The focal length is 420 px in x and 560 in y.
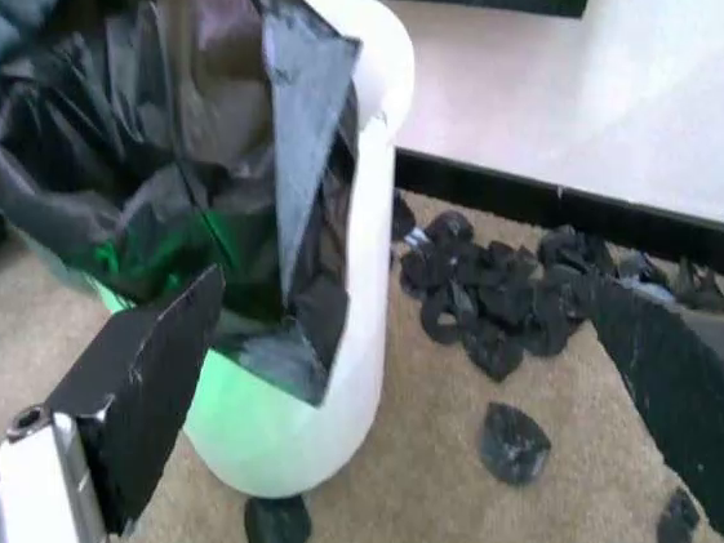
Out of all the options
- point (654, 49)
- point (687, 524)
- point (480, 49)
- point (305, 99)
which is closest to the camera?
point (305, 99)

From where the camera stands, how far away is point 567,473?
380 millimetres

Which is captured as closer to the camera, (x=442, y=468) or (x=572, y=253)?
(x=442, y=468)

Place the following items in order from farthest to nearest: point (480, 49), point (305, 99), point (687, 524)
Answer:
point (480, 49) > point (687, 524) > point (305, 99)

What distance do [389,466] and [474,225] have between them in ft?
0.944

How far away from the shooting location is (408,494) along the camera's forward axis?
0.376 metres

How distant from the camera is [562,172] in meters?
0.523

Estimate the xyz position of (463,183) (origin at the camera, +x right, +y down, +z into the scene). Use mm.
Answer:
(140, -91, 582)

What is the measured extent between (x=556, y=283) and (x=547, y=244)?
0.052 meters

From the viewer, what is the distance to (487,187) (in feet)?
1.869

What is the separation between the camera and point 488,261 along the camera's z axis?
0.525 m

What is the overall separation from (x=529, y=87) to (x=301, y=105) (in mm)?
405

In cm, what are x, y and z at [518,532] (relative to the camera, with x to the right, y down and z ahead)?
(13.2, 16.6, 35.5)

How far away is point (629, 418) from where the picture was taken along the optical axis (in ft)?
1.334

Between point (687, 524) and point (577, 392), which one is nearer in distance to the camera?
point (687, 524)

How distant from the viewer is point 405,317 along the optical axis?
0.493m

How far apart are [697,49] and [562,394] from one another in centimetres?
28.4

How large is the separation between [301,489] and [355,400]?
0.083 metres

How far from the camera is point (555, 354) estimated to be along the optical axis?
17.71 inches

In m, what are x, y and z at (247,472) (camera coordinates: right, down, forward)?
(-0.092, 0.121, 0.333)

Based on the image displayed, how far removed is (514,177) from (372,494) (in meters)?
0.354

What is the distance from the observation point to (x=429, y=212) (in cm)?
59.8
